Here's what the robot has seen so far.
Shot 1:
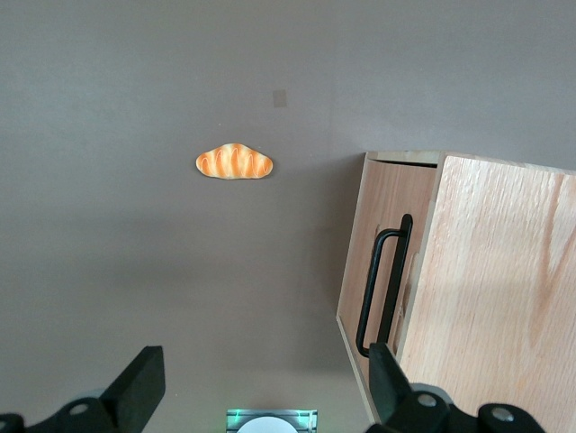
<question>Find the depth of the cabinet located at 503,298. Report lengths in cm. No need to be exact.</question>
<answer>36cm.</answer>
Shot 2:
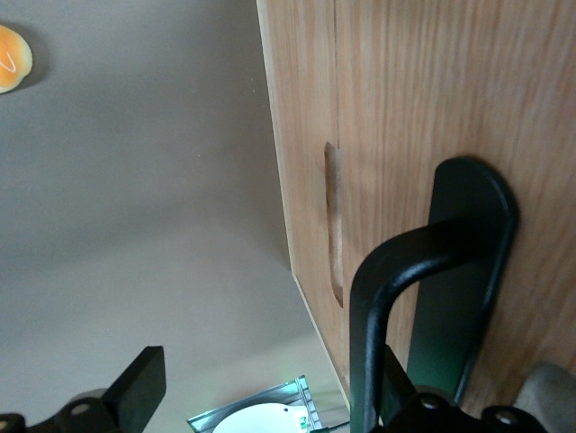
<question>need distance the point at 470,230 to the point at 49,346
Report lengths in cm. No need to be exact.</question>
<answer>47cm.</answer>
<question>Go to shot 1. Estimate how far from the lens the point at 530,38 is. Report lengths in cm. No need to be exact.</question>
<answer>63cm.</answer>
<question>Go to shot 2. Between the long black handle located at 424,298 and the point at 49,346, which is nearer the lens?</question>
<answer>The long black handle located at 424,298.</answer>
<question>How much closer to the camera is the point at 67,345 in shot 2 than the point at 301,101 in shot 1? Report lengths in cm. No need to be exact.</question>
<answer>23cm.</answer>
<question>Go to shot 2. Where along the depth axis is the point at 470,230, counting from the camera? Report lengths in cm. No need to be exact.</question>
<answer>10cm.</answer>
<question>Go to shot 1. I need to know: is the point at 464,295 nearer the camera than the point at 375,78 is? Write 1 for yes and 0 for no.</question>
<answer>1</answer>
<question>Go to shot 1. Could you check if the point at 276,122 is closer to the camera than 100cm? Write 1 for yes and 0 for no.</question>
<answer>1</answer>
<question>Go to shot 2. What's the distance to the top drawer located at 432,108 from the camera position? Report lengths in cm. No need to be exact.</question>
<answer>11cm.</answer>
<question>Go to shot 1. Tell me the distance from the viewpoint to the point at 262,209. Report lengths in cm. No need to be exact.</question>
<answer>67cm.</answer>
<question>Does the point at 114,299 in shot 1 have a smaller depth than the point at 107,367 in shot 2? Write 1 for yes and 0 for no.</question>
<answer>0</answer>
